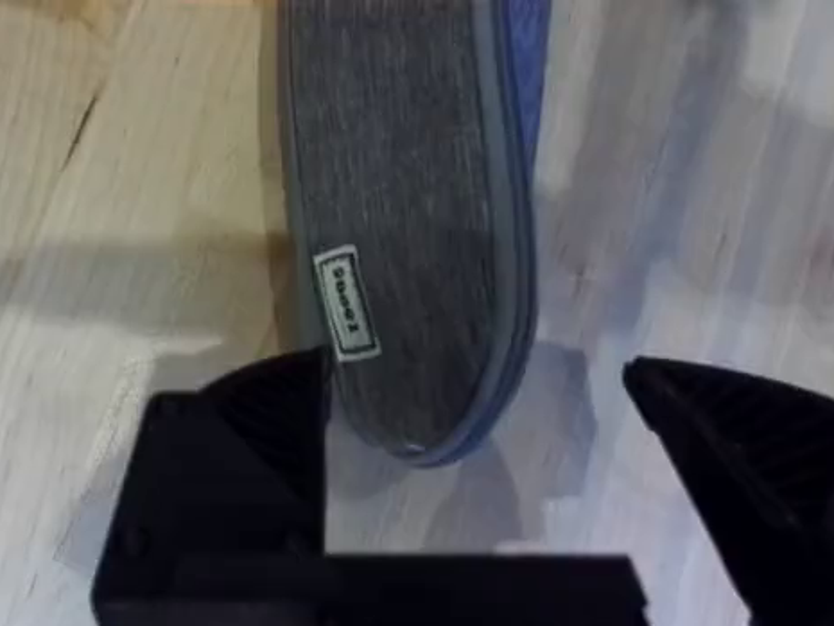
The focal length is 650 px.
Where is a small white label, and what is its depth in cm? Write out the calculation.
Pixel: (336, 262)
Opposite edges: (332, 249), (360, 358)
Size in pixels = √((360 - 332)² + (358 - 249)²) = 113 px
Real size ≈ 3.8 cm
Distance from the camera = focal length · real size / size in pixels = 650 · 3.8 / 113 = 21.9 cm
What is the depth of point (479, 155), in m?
0.187
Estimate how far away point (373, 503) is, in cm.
25.8
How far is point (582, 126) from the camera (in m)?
0.289
